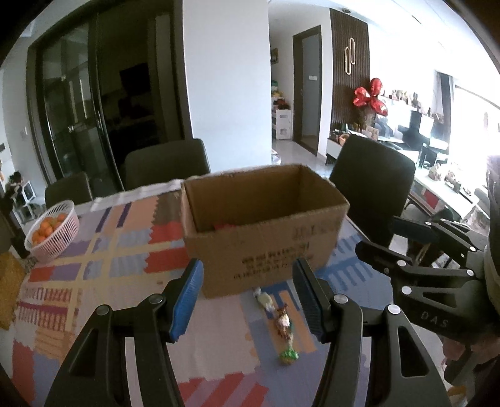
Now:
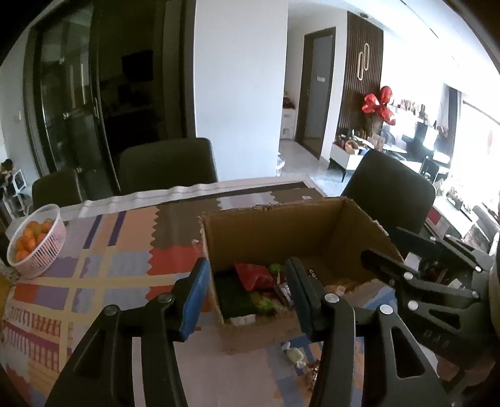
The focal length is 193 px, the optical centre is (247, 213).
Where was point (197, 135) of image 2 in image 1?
[192, 139]
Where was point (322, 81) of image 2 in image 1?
[315, 79]
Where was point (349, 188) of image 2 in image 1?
[334, 173]
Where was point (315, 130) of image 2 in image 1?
[311, 128]
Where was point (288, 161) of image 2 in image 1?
[286, 159]
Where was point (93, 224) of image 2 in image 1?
[104, 214]
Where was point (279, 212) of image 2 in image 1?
[243, 177]
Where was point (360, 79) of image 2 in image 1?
[348, 73]
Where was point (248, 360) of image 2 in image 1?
[223, 304]
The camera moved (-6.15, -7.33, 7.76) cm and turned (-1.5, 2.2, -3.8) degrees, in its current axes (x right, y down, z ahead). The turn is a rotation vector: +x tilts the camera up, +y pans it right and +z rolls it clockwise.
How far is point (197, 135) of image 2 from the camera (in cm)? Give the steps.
Same point in image 1: (192, 139)
Lens distortion: too large to triangulate
Depth ≈ 119.3 cm
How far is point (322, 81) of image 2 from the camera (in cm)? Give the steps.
Same point in image 1: (315, 79)
Lens distortion: too large to triangulate
Depth ≈ 245.0 cm
